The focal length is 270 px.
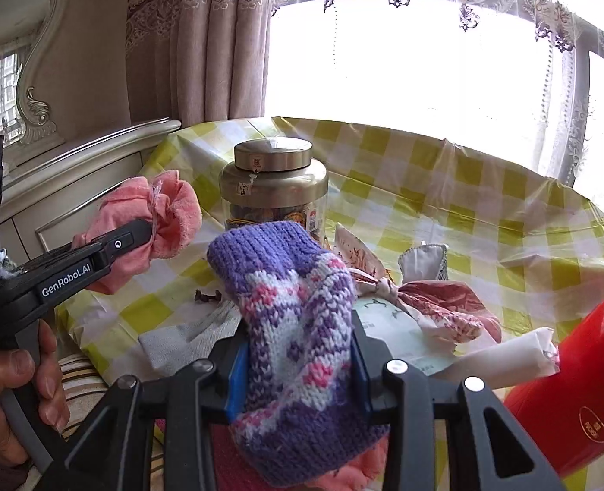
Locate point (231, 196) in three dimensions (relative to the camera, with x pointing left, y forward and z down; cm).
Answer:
(8.0, 29.1, -5.6)

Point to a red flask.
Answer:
(590,387)

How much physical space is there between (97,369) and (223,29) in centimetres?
54.3

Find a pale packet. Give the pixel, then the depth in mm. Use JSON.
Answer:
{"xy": [401, 336], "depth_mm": 184}

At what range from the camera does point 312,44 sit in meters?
0.497

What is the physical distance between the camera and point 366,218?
0.495 meters

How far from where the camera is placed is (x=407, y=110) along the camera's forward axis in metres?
0.500

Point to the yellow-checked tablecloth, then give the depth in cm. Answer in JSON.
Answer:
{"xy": [469, 184], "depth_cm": 45.2}

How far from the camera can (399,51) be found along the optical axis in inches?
17.27

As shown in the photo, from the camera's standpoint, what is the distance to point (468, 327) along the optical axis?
6.61 inches

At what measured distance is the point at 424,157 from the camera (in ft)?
1.615

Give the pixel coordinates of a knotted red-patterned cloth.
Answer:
(435, 305)

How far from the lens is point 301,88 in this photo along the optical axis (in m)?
0.567

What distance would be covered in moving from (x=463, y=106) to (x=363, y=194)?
308 mm

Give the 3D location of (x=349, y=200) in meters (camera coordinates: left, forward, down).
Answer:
(-0.095, 0.522, -0.090)

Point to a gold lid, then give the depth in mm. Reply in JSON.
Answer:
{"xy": [273, 184], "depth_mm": 279}

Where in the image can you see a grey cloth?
(193, 336)

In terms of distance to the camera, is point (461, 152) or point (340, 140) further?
point (340, 140)

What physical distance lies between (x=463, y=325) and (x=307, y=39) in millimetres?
649

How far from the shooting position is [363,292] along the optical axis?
0.244m

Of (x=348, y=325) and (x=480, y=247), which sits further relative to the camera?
(x=480, y=247)

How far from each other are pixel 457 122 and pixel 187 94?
54.6cm

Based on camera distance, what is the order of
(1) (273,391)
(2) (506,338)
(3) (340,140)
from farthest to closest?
(3) (340,140) → (2) (506,338) → (1) (273,391)
